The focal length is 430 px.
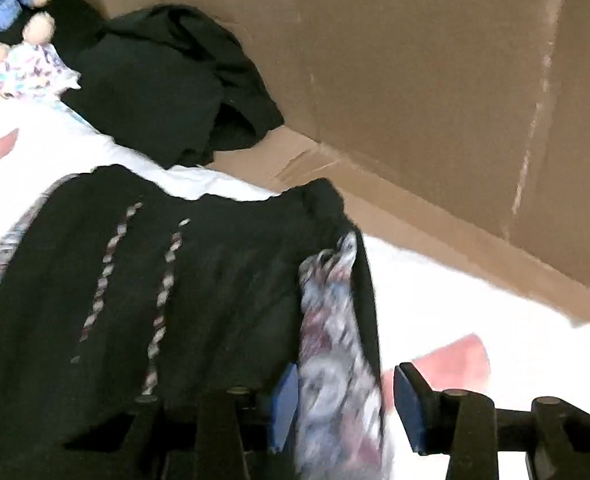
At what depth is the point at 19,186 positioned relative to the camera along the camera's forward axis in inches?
18.41

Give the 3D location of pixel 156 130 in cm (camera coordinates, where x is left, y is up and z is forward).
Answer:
(15.2, 12.0, 43.6)

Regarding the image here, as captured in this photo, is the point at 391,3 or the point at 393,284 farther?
the point at 393,284

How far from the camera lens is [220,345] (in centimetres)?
26.3

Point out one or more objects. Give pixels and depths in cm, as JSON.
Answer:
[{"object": "black garment", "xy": [194, 285], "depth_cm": 29.0}, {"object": "white bed sheet", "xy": [497, 320], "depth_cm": 26.0}, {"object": "cardboard wall", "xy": [468, 85], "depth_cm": 25.0}]

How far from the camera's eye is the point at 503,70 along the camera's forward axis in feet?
0.727

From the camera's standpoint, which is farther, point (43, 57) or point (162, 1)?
point (43, 57)

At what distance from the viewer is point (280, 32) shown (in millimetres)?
368

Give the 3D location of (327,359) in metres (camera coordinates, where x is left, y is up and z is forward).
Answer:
(-0.018, -0.069, 0.239)

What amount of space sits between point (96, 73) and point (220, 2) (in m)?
0.174

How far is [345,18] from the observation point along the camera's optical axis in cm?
29.4

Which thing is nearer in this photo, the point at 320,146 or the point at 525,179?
the point at 525,179

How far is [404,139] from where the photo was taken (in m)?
0.336

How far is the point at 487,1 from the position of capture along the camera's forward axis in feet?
0.650

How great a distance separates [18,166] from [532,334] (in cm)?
59.9

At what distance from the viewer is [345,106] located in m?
0.369

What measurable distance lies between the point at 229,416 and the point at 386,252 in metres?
0.255

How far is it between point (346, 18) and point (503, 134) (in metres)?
0.147
